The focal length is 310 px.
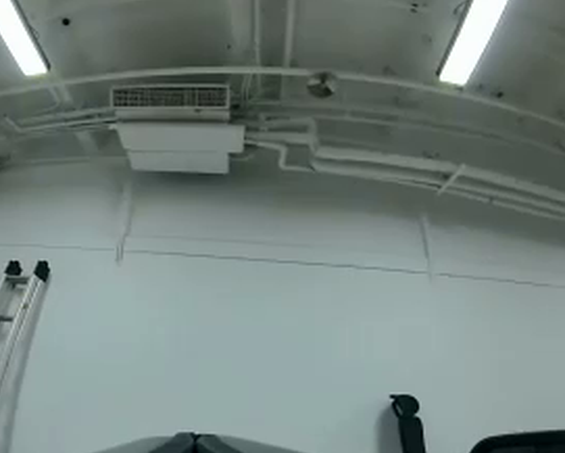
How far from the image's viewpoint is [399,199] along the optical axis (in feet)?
22.703

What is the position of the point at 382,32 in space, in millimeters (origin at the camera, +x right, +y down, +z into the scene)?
(1876, -3422, 5494)

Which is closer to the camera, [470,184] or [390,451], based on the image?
[390,451]

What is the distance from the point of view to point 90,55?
4.975m

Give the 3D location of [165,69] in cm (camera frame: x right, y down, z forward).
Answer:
(-163.3, -243.3, 445.3)

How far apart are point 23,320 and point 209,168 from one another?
4587mm

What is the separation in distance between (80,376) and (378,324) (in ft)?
17.384

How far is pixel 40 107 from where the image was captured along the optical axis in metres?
5.280

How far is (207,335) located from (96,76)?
4637 millimetres

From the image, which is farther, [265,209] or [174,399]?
[265,209]

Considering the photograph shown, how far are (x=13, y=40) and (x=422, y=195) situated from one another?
307.54 inches

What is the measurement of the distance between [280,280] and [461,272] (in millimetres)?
3658

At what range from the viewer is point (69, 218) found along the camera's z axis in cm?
576.4

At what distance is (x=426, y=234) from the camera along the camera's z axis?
6.475 metres

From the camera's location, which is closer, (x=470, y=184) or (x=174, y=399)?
(x=174, y=399)

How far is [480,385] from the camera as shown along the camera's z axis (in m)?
5.089

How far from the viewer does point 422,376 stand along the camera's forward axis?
5.052 m

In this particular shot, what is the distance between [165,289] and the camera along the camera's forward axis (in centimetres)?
526.6

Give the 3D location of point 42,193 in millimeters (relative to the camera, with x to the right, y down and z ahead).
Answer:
(-5421, -1001, 6007)

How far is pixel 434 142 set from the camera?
693.1 cm

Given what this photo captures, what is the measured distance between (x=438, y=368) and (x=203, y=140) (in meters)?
5.665
